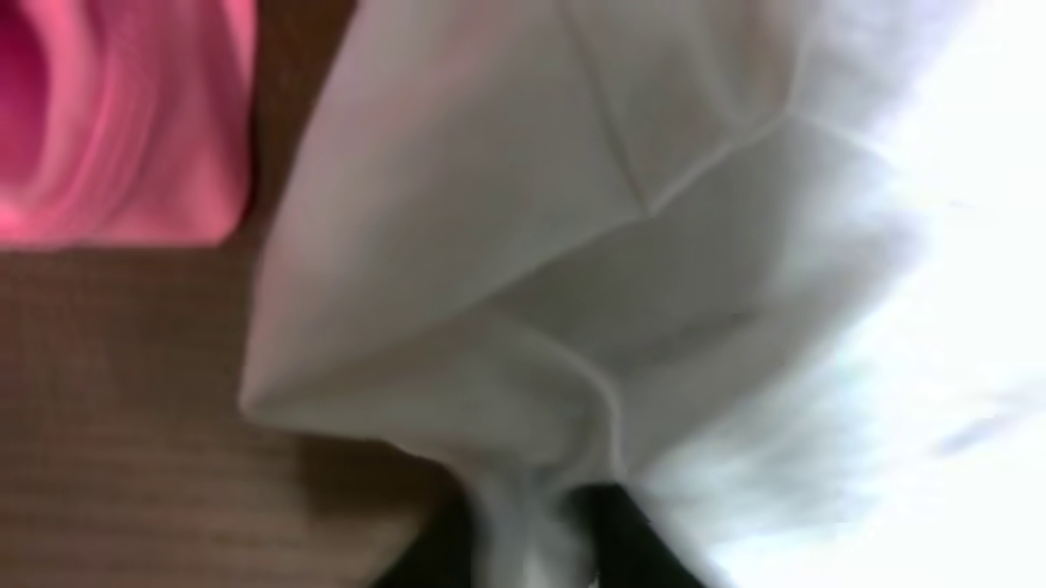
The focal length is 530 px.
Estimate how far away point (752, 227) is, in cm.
8.1
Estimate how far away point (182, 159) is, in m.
0.07
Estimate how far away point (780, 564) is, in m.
0.10
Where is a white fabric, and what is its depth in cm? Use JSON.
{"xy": [605, 222], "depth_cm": 7.9}
